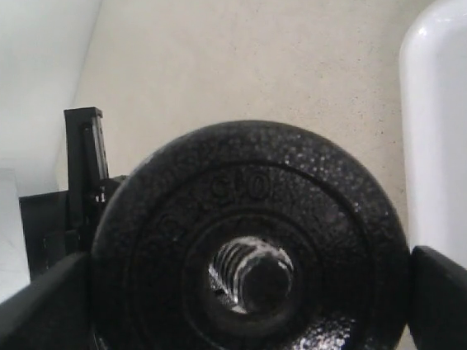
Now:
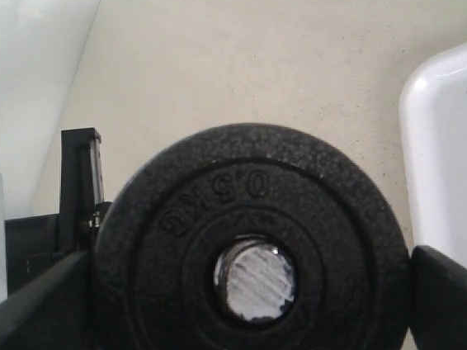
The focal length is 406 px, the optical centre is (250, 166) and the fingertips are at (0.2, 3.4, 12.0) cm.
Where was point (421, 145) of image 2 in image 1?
[419, 100]
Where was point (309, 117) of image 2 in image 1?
[309, 74]
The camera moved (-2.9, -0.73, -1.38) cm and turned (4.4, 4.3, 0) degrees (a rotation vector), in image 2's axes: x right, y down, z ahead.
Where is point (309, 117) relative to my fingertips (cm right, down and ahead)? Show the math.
Same point in image 1: (309, 74)
Lens distortion: small
With the camera's turn undone = (309, 74) rotated by (-4.4, -4.3, 0) degrees = (278, 107)
Parallax in x = 278 − 309 = -31 px
Pixels from centre = 278 − 250 = 28 px
Depth = (focal length × move right − pixels from centre × move ahead) ÷ parallax = (406 × (-2.9) − 28 × (-1.38)) ÷ (-31) = (-1177.4 − (-38.64)) ÷ (-31) = -1138.76 ÷ (-31) = 36.7 cm
Right of the camera = (x − centre x) × depth ÷ focal length = (309 − 250) × 36.7 ÷ 406 = 5.3 cm
Down from the camera = (y − centre y) × depth ÷ focal length = (117 − 166) × 36.7 ÷ 406 = -4.4 cm
Offset = (right, down, depth) − fingertips = (5.3, -4.4, 36.7) − (0.2, 3.4, 12.0) = (5.1, -7.8, 24.7) cm
Would closing now pinch that exact spot? no
